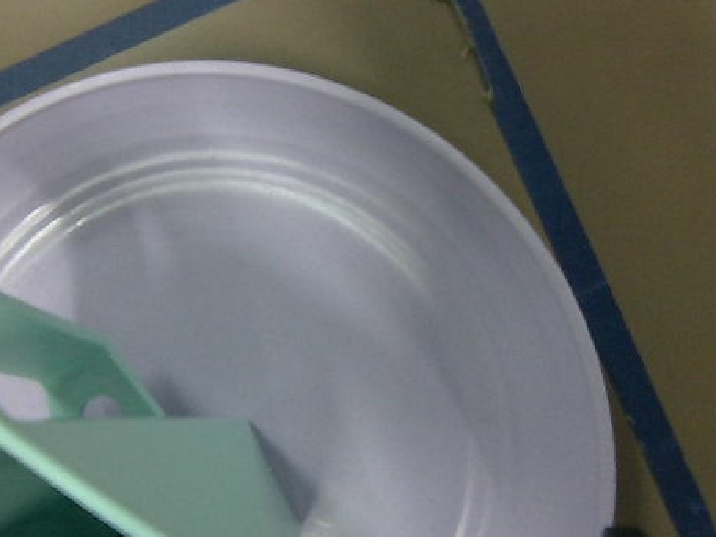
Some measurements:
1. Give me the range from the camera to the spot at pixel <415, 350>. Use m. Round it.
0.19
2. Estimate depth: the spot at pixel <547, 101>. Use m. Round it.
0.20
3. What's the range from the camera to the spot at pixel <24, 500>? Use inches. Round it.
5
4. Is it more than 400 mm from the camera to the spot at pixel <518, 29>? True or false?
False
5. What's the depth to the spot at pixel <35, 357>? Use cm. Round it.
18
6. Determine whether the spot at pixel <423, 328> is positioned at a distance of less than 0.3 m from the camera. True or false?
True
